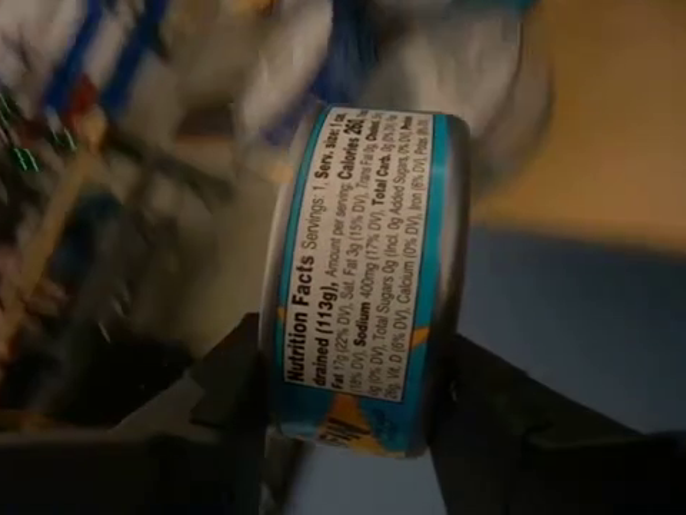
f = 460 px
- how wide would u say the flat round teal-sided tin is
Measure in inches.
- ~1.2 inches
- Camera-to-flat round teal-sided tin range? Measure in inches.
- ~3.0 inches
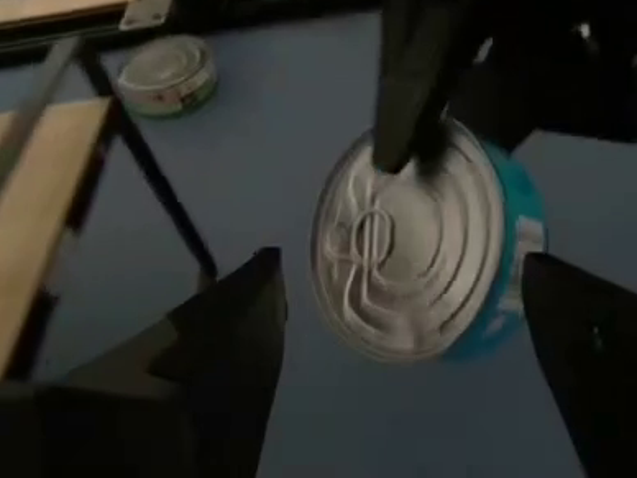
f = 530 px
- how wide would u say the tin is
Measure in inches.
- ~3.3 inches
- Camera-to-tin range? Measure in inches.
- ~6.7 inches
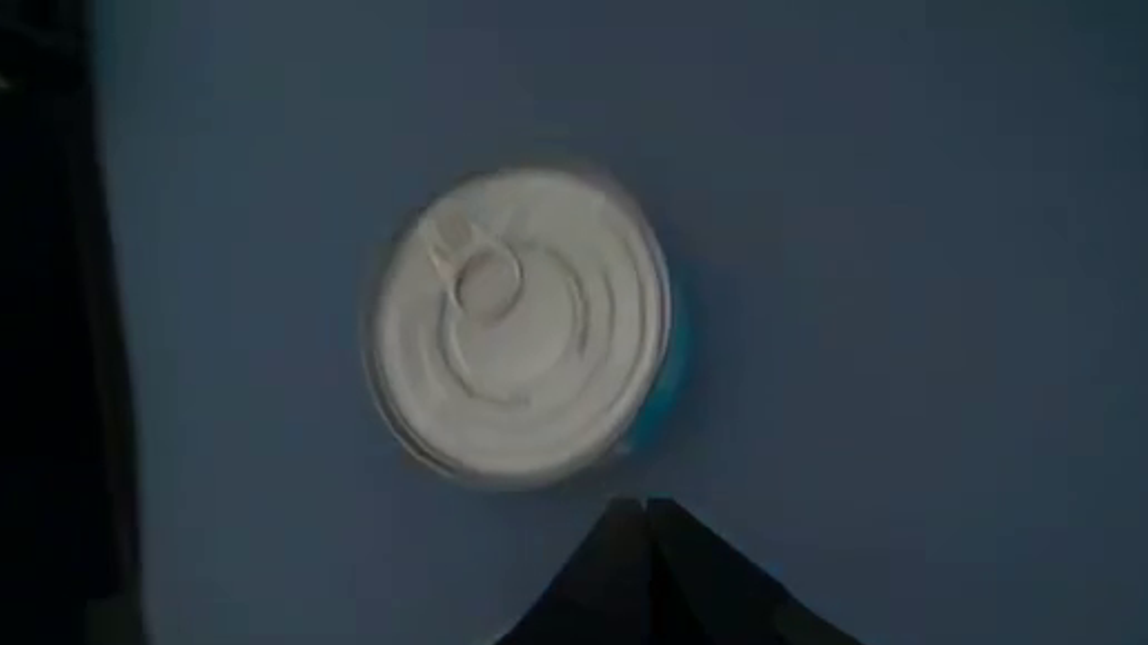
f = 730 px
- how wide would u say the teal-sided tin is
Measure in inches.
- ~3.2 inches
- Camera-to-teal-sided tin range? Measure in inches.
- ~7.2 inches
